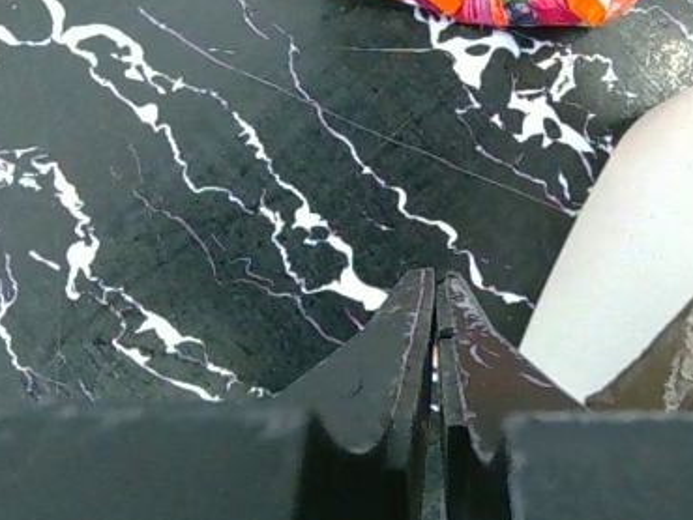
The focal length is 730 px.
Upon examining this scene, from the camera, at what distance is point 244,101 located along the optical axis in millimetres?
276

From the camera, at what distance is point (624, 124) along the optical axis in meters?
0.282

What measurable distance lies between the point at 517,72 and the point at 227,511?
266mm

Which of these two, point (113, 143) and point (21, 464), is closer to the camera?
point (21, 464)

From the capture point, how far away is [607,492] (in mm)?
36

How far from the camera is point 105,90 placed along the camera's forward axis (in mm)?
274

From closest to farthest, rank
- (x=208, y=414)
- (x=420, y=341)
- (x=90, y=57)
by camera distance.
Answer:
1. (x=208, y=414)
2. (x=420, y=341)
3. (x=90, y=57)

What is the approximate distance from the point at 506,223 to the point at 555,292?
34 millimetres

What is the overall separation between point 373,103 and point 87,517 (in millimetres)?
250

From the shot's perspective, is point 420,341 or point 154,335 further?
point 154,335

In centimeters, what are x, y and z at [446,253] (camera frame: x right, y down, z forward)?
(3.9, -0.3, 28.1)

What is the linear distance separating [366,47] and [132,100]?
0.290ft

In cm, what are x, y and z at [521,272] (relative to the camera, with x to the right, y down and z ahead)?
(6.9, 0.5, 28.2)

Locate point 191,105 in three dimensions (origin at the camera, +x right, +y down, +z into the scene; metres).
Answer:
(-0.057, -0.058, 0.276)

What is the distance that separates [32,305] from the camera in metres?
0.276

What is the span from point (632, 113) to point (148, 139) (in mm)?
188

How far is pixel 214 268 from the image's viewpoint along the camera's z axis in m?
0.278

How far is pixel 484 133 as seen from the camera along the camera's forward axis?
0.280m

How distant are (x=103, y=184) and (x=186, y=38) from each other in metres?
0.061

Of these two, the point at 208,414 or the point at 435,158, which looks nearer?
the point at 208,414

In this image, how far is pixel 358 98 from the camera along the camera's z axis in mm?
278

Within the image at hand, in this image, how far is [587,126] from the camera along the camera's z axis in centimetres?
28.1

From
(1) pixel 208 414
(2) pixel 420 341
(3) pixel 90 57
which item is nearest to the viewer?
(1) pixel 208 414
